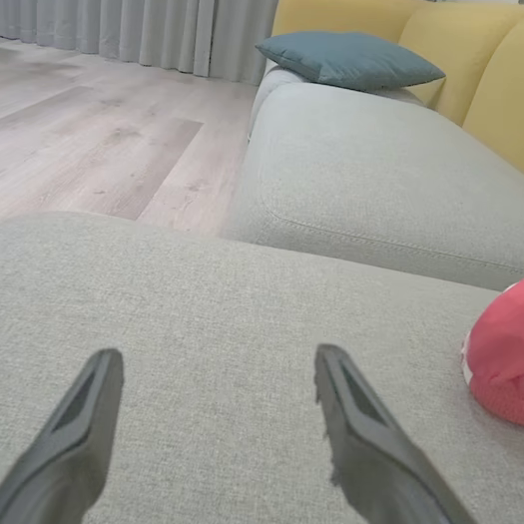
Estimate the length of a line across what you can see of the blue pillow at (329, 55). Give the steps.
Physical size ≈ 65.0 cm
Endpoints: (258, 43), (444, 76)
Size in the image = √((444 - 258)² + (76 - 43)²) = 189 px
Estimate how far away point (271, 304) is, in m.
0.35
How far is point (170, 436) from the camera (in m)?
0.24
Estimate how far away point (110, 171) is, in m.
1.58
